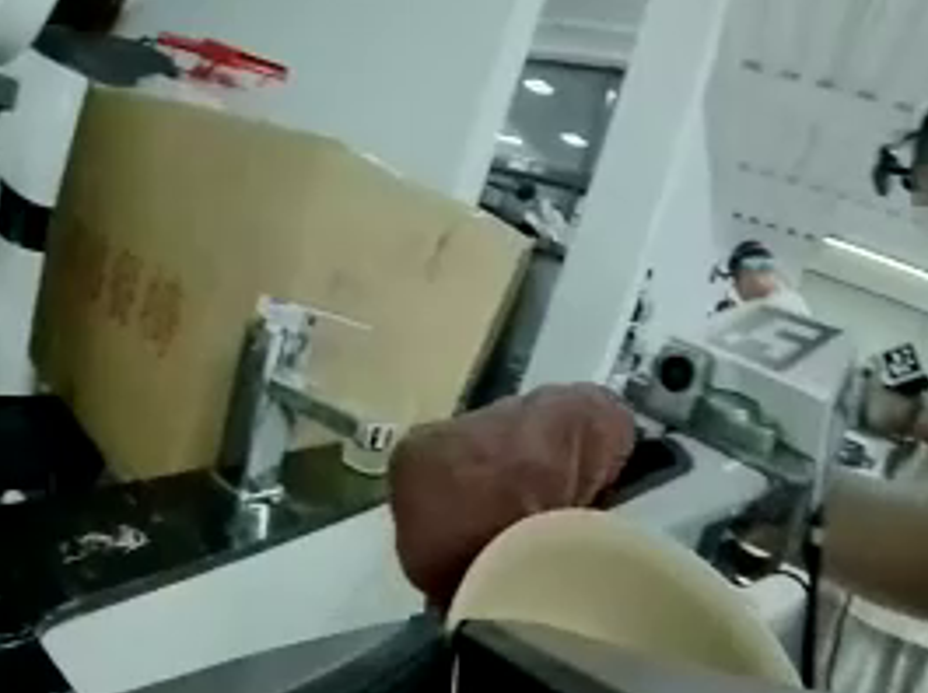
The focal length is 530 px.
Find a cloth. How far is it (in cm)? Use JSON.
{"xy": [495, 467], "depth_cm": 15.7}
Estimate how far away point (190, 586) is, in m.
0.32
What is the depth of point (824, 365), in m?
0.21
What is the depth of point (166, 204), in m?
0.55
